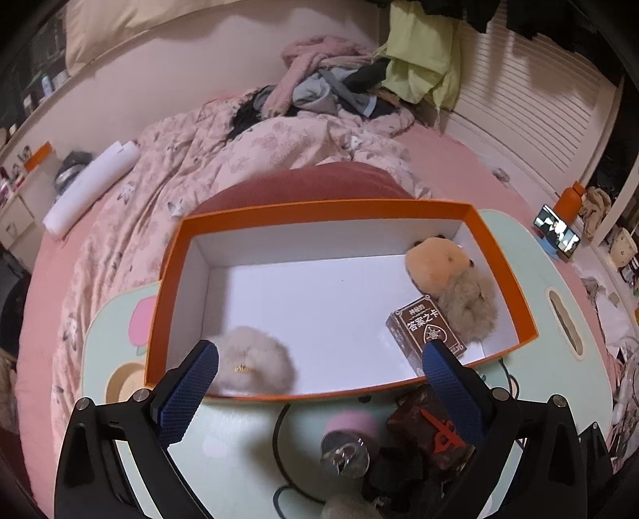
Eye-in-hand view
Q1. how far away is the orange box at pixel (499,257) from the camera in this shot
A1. about 0.154 m

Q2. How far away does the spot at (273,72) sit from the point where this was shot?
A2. about 0.880 m

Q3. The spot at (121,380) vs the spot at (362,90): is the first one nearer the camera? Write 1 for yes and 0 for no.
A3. 1

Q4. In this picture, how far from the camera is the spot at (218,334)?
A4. about 0.180 m

